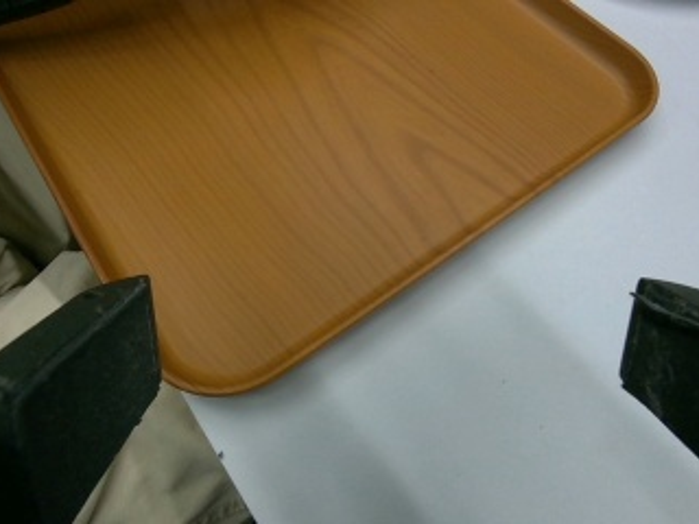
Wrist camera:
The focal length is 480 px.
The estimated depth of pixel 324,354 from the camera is 0.18 meters.
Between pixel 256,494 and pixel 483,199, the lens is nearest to pixel 256,494.
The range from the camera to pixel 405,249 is 0.19 meters.
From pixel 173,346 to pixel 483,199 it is 0.14 meters.
